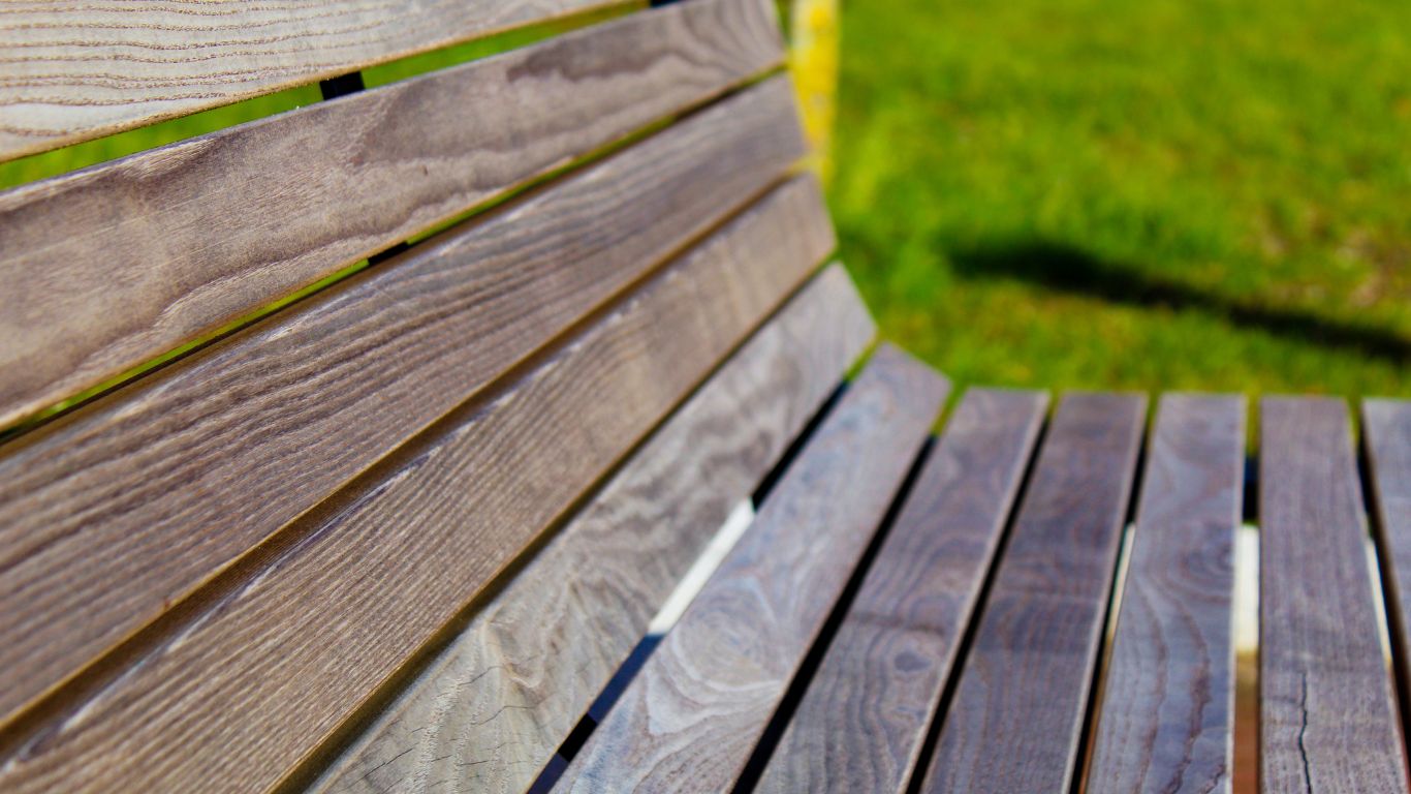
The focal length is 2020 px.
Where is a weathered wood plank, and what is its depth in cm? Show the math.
Pixel: (762, 598)
Edges: (631, 789), (928, 369)
Size in the image = √((928 − 631)² + (789 − 369)²) = 514 px
Real size ≈ 40.0 cm
Distance = focal length × real size / size in the image = 2020 × 40.0 / 514 = 157.2 cm
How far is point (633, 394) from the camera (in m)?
1.595
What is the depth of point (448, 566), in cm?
133.9
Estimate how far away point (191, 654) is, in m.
1.144
